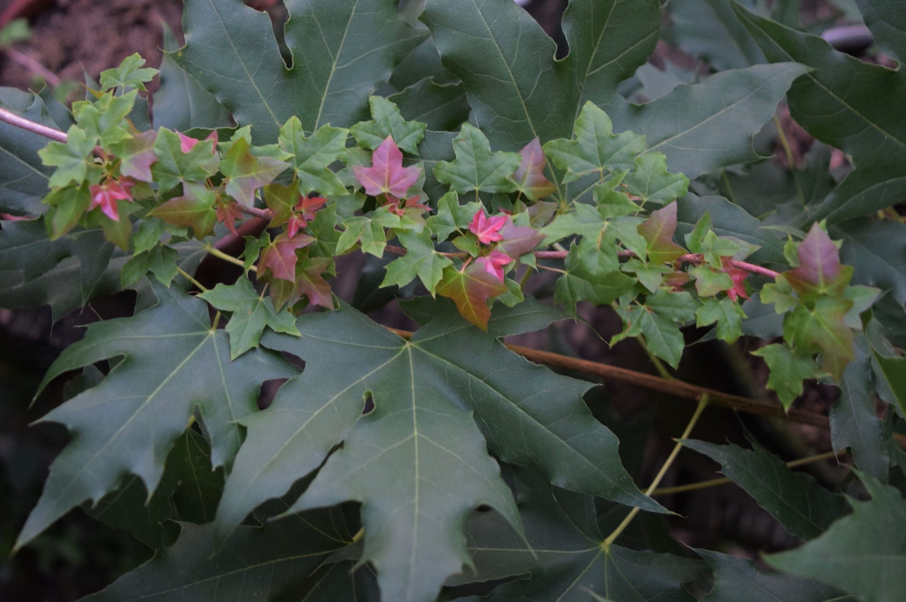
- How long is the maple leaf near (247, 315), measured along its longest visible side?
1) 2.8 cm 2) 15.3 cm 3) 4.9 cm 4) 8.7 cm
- 3)
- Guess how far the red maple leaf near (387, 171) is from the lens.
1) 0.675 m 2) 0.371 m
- 2)
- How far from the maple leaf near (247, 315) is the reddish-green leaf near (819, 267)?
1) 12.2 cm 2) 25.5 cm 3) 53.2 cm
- 2)
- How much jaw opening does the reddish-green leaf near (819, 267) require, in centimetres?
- 2.9 cm
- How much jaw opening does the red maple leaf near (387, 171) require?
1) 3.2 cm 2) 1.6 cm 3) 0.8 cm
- 1)
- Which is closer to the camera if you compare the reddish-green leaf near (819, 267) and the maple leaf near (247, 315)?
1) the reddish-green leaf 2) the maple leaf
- 1)
